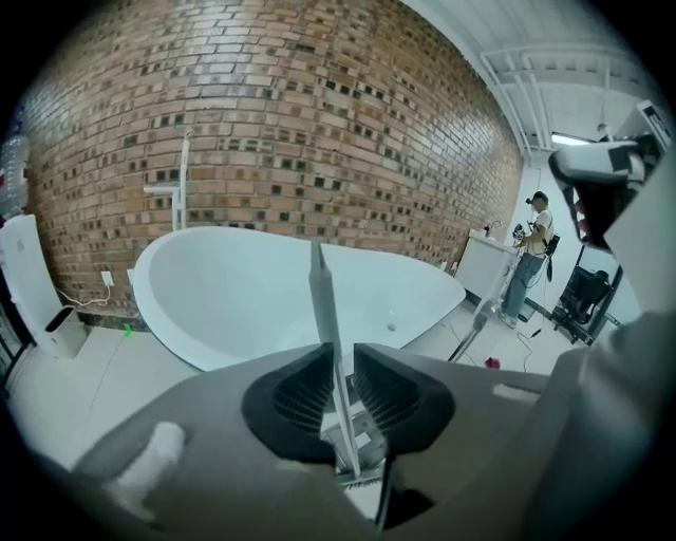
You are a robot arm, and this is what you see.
Checking the spot at pixel (487, 272) against the spot at pixel (276, 170), the farther from the camera turns out to be the spot at pixel (487, 272).
In this image, the spot at pixel (325, 223) is behind the spot at pixel (257, 277) by roughly 7.8 inches.
When the spot at pixel (480, 339) and the spot at pixel (248, 275) are compared by distance to the camera, the closer is the spot at pixel (248, 275).
The spot at pixel (371, 125) has a depth from the camera of 25.4 inches.
